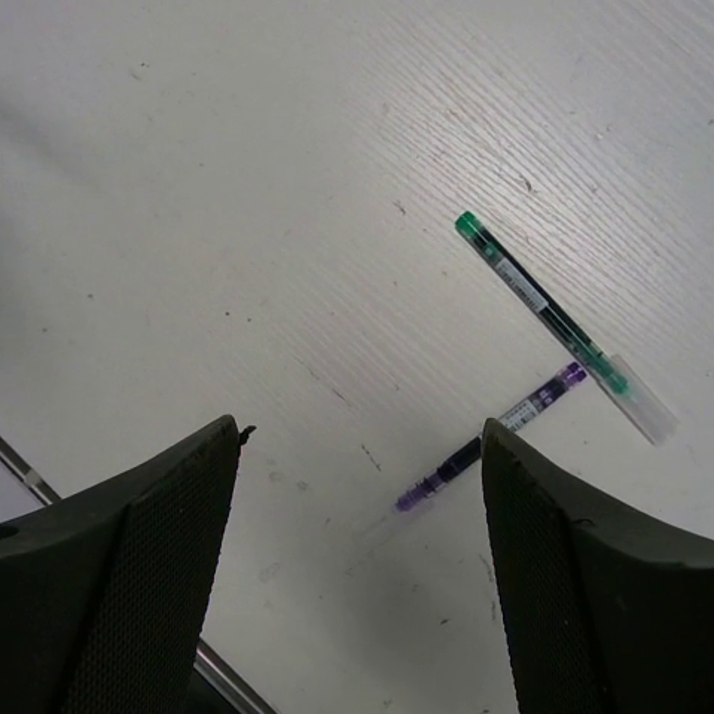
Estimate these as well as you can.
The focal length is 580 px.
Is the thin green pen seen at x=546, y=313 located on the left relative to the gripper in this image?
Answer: No.
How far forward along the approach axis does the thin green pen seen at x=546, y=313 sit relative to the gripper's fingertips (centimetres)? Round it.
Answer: 11 cm.
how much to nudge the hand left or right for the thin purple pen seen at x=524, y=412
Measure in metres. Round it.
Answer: Right 0.07 m.
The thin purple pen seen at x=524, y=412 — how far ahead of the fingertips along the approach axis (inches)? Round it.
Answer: 3 in.
